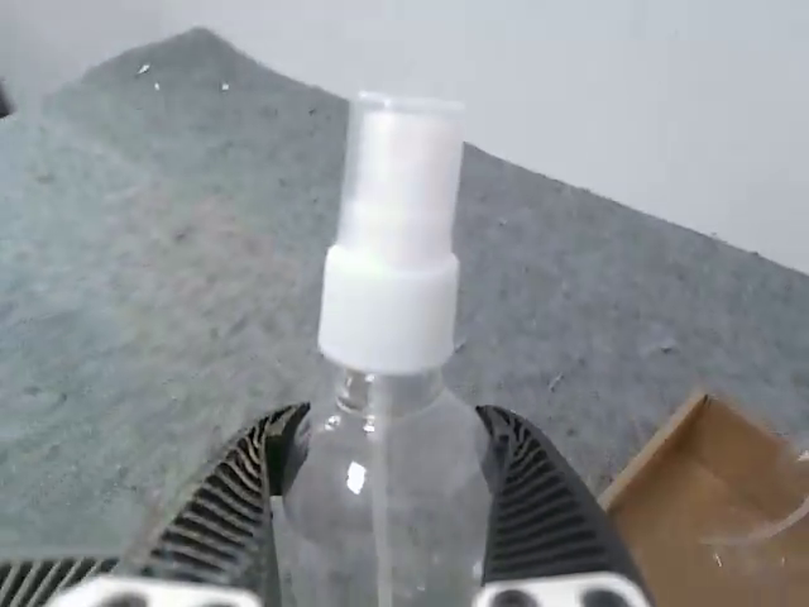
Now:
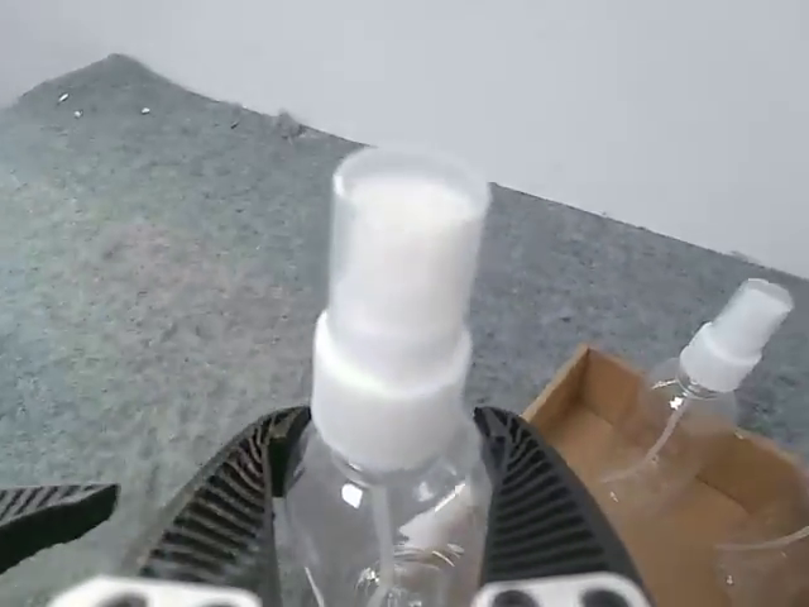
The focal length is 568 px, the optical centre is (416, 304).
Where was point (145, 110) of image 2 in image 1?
[225, 87]
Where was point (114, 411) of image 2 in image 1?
[177, 405]
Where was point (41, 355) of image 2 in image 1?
[106, 338]
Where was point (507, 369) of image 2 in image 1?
[600, 402]
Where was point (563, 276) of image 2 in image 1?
[664, 301]
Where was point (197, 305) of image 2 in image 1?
[268, 298]
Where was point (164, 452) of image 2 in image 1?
hidden
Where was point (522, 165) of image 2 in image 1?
[624, 173]
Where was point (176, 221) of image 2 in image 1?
[250, 207]
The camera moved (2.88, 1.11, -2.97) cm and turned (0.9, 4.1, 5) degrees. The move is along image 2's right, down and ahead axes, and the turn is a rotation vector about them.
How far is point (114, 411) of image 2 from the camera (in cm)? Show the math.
Same point in image 1: (177, 405)
Lens distortion: small
Without the rotation = (177, 405) rotated by (-0.9, -4.1, -5) degrees = (137, 441)
Shift in y = 441 - 411 = 30 px
Pixels from centre = 441 - 304 = 137 px
Depth = (focal length * move down - pixels from centre * move ahead) / shift = (568 * 1.11 - 137 * (-2.97)) / 30 = (630.48 - (-406.89)) / 30 = 1037.37 / 30 = 34.6 cm
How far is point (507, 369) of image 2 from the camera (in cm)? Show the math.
Same point in image 1: (600, 402)
Lens distortion: small
Without the rotation = (600, 402) rotated by (-0.9, -4.1, -5) degrees = (565, 395)
Shift in x = 565 - 507 = 58 px
Pixels from centre = 565 - 416 = 149 px
Depth = (focal length * move right - pixels from centre * move ahead) / shift = (568 * 2.88 - 149 * (-2.97)) / 58 = (1635.84 - (-442.53)) / 58 = 2078.37 / 58 = 35.8 cm
